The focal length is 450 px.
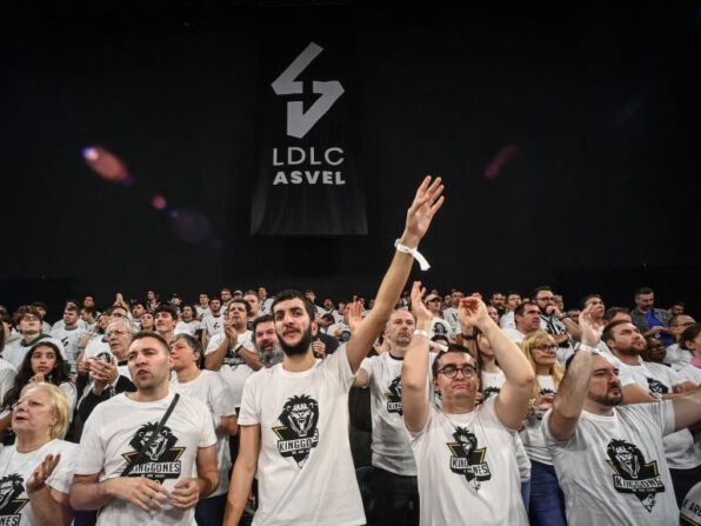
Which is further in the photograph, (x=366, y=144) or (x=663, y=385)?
(x=366, y=144)

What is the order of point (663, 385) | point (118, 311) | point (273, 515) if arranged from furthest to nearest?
point (118, 311) > point (663, 385) > point (273, 515)

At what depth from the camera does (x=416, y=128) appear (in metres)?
10.2

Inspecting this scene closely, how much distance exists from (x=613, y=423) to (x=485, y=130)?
8877mm

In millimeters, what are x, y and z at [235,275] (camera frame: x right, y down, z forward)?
(-2434, 271, 9419)

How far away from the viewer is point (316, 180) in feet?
28.5

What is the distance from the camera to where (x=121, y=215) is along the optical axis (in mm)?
9500

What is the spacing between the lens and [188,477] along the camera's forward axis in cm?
197

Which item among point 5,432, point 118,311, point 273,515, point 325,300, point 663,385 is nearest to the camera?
point 273,515

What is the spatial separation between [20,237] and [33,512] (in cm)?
939

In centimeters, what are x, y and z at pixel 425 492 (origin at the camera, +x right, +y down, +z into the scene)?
(35, 108, 219)

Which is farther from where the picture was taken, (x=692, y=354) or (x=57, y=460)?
(x=692, y=354)

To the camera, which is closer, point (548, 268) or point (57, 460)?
point (57, 460)

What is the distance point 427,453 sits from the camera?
2.22 m

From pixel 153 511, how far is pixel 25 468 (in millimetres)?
789

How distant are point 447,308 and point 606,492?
19.7ft

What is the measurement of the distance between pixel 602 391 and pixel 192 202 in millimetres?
8860

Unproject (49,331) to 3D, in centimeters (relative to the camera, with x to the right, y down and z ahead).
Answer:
(-466, 106, 664)

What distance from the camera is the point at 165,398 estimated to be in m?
2.13

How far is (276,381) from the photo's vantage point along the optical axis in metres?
2.14

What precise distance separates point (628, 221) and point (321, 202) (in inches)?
258

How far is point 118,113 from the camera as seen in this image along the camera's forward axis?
9783 mm

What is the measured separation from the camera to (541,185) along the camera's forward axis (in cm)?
1019
